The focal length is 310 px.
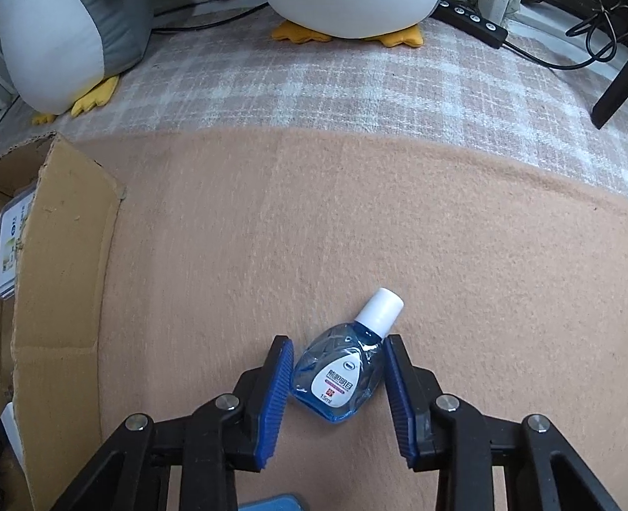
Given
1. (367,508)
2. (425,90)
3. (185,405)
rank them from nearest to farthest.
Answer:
(367,508)
(185,405)
(425,90)

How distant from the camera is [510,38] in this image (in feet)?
0.539

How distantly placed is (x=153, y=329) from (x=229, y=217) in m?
0.070

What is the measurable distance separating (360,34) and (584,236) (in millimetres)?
182

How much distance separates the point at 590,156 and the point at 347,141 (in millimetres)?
164

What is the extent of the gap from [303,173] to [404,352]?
9.6 cm

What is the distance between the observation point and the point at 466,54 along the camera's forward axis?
0.164 m

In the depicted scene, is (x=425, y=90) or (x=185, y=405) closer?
(x=185, y=405)

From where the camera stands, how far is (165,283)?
0.477 feet

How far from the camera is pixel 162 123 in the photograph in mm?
179

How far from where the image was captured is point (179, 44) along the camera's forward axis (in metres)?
0.207

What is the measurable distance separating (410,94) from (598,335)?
0.174 metres

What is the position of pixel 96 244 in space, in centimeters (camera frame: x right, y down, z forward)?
(-12.1, -0.7, 14.0)

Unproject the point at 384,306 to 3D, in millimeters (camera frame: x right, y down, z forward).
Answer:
(28, 20, 120)

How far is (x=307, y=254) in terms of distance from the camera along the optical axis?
5.47 inches

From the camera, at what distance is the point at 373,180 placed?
0.144 meters

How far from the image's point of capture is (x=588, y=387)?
101 mm

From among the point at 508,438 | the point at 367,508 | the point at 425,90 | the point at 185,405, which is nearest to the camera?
the point at 508,438

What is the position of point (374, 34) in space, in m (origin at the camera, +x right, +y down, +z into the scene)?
(0.036, -0.143, 0.160)

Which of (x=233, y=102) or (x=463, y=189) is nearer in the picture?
(x=463, y=189)

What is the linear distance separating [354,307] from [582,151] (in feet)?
0.594

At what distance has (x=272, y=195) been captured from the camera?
0.490 feet

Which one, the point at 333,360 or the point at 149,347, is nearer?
the point at 333,360
